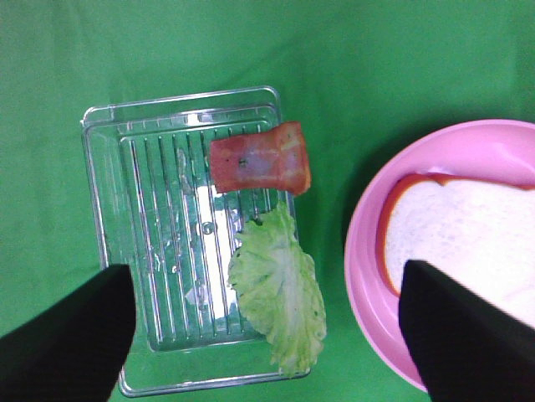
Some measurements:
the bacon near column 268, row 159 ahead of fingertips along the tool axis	19.5 centimetres.
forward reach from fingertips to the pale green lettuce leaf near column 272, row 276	16.6 centimetres.
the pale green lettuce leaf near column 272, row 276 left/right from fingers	0.7 centimetres to the right.
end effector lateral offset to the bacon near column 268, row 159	0.5 centimetres to the right.
